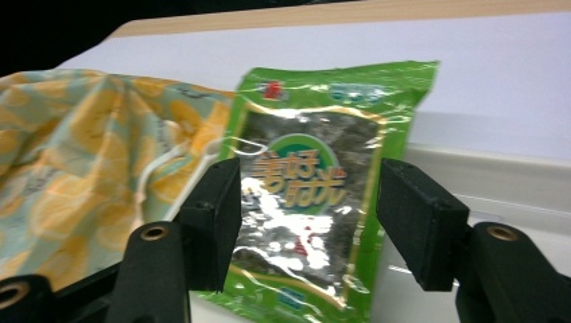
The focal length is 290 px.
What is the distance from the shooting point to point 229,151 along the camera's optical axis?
18.1cm

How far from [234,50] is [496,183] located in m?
0.304

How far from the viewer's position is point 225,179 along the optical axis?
8.8 cm

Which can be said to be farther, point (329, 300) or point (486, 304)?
point (329, 300)

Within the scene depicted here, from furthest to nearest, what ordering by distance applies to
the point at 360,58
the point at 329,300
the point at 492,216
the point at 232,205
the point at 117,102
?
the point at 360,58 → the point at 117,102 → the point at 492,216 → the point at 329,300 → the point at 232,205

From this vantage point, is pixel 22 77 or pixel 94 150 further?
pixel 22 77

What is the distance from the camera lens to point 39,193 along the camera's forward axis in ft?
0.595

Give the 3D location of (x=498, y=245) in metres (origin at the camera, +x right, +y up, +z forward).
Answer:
(0.048, -0.019, 0.064)

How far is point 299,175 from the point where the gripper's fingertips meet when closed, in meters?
0.049

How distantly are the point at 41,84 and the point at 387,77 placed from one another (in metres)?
0.290

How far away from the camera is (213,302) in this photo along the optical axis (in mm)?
162

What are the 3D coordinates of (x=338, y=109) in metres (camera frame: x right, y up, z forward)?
(0.030, 0.029, 0.160)

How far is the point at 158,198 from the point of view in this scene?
20.5cm

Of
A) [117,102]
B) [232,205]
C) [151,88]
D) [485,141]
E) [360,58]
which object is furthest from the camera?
[360,58]

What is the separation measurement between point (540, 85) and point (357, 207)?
6.98 inches

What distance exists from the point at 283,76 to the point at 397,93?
2.66 inches

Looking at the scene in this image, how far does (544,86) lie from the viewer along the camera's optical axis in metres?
0.205

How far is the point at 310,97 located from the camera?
0.167 m

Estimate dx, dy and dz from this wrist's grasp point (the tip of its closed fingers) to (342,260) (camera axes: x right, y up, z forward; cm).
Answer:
(1.9, -3.9, 2.7)

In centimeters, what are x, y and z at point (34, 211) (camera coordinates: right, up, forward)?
(-15.1, -3.0, 17.6)

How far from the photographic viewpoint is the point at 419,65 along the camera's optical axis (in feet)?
0.503

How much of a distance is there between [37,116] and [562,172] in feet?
1.298

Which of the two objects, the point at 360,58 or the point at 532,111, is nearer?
the point at 532,111

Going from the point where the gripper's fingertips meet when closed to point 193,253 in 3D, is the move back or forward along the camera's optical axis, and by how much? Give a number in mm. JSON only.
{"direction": "back", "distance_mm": 38}

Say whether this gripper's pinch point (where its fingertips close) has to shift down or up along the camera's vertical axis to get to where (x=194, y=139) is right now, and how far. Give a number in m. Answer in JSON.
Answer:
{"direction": "up", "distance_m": 0.025}

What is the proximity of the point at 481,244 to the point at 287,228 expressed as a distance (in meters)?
0.101

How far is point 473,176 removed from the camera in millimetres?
153
